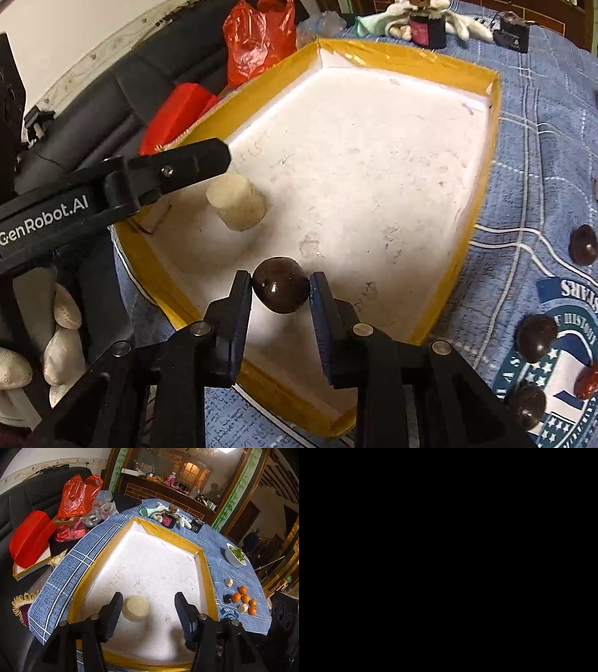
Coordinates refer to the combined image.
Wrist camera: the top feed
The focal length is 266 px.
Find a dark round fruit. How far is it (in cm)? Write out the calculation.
Pixel: (282, 294)
Opposite edges: (259, 300), (302, 269)
Apparent span = √((302 - 259)² + (300 - 269)²) = 53 px
True span ≈ 2.4 cm
Distance from the camera = focal length × true span / apparent span = 266 × 2.4 / 53 = 12.0 cm
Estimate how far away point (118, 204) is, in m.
0.07
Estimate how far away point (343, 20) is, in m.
0.88
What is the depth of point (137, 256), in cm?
16.8
